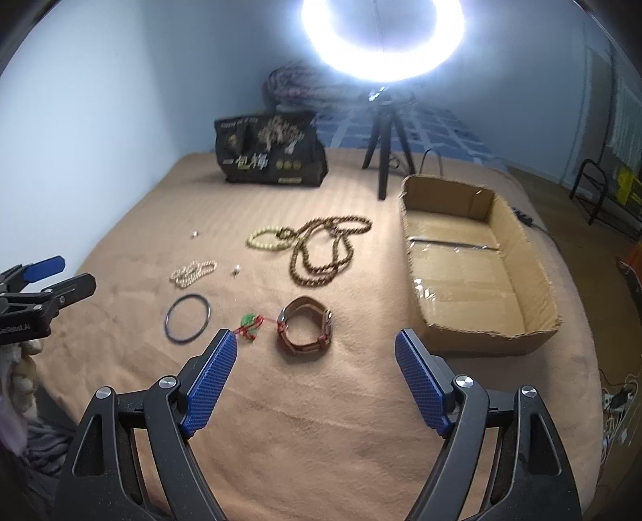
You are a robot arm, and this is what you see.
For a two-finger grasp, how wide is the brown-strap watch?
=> roughly 54 mm
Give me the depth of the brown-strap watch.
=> Estimated at 263 mm.
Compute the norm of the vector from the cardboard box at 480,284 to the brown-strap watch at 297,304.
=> About 227 mm, straight-line.
